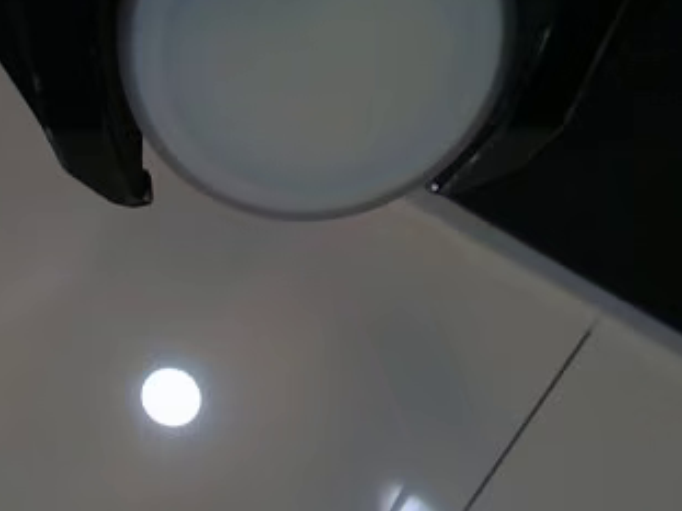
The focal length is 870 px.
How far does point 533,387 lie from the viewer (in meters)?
0.783

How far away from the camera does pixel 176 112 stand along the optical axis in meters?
0.079

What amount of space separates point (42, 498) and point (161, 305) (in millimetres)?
226

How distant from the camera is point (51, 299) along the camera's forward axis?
76.9 cm

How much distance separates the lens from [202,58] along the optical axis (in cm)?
7.6

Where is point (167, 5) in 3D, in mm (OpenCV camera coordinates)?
(-15, -21, 73)

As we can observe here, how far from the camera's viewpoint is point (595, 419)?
2.593 ft

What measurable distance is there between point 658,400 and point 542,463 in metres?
0.111

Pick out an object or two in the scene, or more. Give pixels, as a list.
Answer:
- white container (316, 36)

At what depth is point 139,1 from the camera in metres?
0.073

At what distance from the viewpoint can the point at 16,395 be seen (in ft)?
2.565

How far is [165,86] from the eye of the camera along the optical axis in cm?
7.8

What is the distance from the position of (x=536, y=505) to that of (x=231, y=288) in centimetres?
33.7

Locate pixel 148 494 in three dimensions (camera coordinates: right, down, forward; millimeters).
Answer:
(-182, 225, 799)
